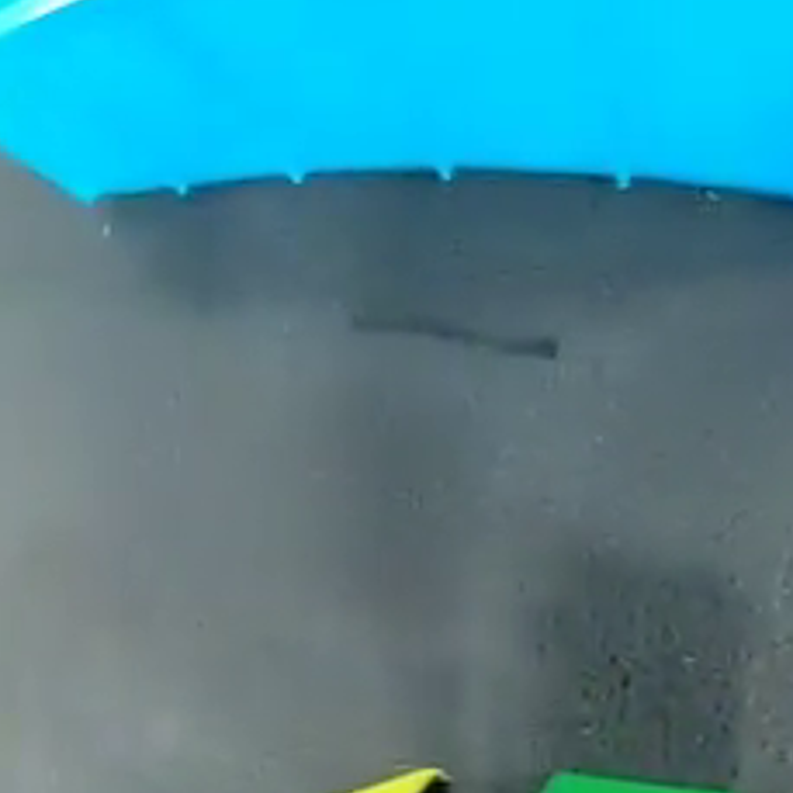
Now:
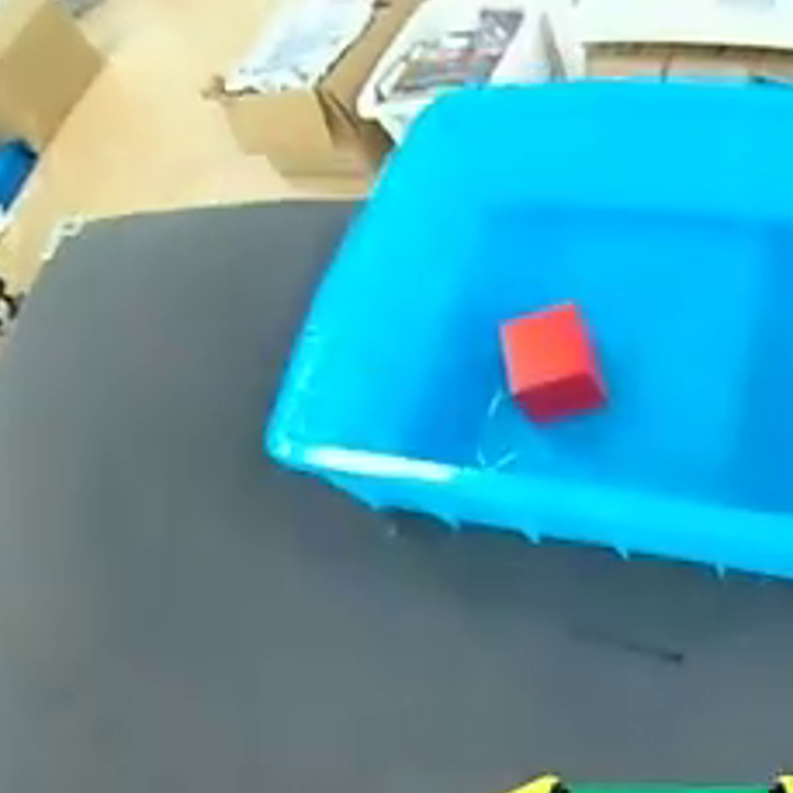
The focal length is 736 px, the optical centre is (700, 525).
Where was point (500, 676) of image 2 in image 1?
[233, 422]
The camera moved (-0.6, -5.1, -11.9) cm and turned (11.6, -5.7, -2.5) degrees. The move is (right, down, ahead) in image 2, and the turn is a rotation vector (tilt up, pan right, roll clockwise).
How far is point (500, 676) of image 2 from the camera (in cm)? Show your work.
Same point in image 1: (233, 422)
Lens distortion: too large to triangulate
Depth by eye ≈ 24.8 cm
